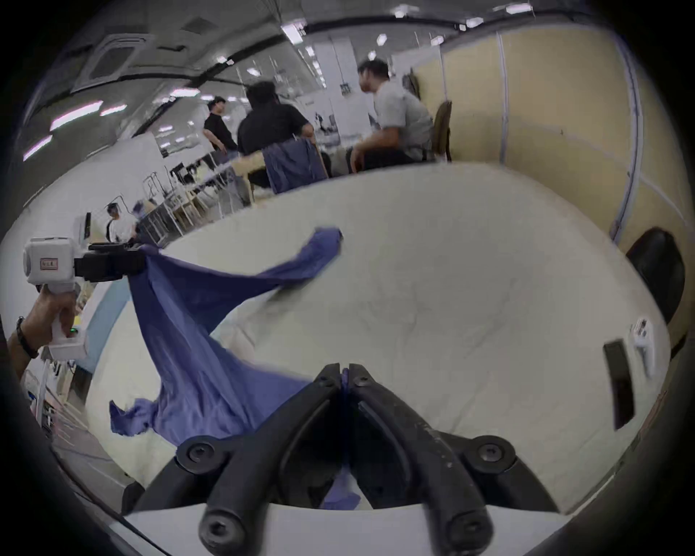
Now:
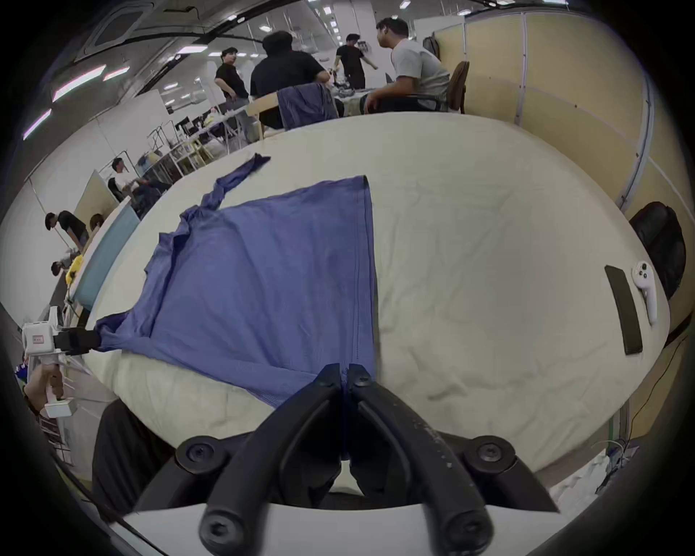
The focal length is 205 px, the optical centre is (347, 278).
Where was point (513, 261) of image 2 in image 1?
[511, 381]
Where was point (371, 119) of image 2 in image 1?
[359, 181]
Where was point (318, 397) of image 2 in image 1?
on the gripper
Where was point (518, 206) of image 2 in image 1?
[519, 300]
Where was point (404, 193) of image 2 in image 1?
[401, 306]
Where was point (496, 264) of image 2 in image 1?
[494, 389]
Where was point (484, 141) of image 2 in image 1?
[478, 203]
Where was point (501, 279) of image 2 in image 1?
[497, 406]
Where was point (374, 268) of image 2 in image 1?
hidden
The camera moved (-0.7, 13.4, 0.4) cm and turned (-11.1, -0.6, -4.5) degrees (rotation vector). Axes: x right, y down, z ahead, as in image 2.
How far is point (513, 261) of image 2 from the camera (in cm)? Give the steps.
In image 1: (511, 381)
Lens distortion: too large to triangulate
Depth: about 20.9 cm
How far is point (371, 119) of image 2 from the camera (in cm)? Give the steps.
In image 1: (359, 181)
Lens distortion: too large to triangulate
Depth: about 67.4 cm
